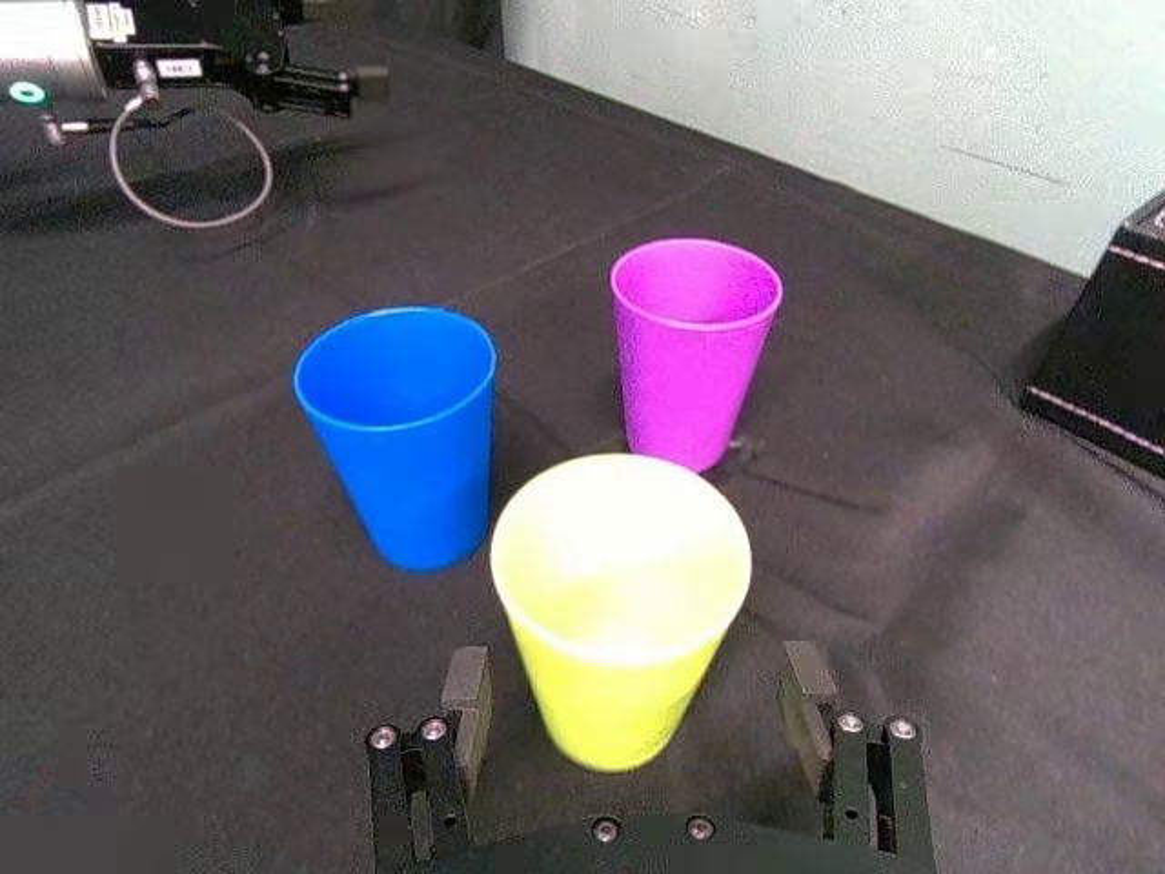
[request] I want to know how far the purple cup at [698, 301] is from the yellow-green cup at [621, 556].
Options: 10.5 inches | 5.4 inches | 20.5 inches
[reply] 5.4 inches
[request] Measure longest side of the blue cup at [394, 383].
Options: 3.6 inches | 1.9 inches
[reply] 3.6 inches
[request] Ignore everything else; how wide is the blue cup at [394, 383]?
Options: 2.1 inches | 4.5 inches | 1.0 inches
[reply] 2.1 inches
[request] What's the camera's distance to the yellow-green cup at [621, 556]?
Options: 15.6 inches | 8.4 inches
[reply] 8.4 inches
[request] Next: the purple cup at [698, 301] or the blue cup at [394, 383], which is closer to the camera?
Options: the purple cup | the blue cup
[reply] the blue cup
